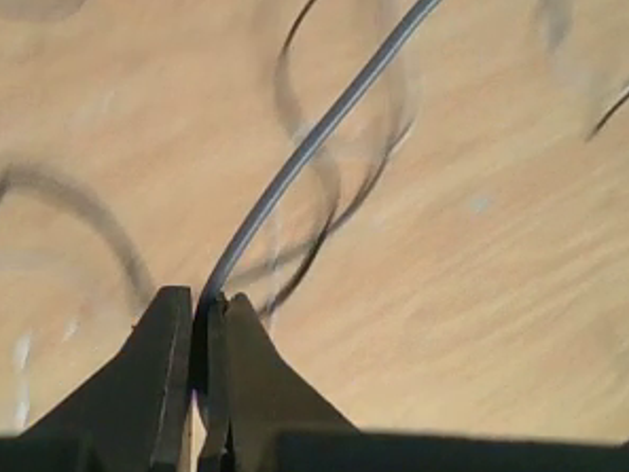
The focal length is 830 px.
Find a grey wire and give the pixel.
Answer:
[369, 79]

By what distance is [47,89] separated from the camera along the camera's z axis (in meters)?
0.383

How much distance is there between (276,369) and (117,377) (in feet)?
0.064

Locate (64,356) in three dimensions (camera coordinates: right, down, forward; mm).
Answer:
(-115, 56, 373)

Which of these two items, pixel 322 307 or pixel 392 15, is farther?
pixel 392 15

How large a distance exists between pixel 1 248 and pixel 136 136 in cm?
8.6

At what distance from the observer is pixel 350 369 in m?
0.443

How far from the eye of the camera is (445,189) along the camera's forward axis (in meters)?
0.484

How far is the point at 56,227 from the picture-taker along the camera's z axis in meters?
0.378

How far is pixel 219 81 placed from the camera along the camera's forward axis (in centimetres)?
42.6

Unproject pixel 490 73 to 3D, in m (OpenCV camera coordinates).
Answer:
(0.103, -0.097, 0.509)

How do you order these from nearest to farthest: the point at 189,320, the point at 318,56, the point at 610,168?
the point at 189,320 < the point at 318,56 < the point at 610,168

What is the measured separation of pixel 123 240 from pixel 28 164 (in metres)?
0.058

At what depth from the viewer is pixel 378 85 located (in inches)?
18.56

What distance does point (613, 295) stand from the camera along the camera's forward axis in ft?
1.747

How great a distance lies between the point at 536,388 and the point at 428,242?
0.353 feet

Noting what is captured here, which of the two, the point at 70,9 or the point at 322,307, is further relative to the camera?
the point at 322,307

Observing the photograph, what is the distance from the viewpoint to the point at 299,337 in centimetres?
43.1
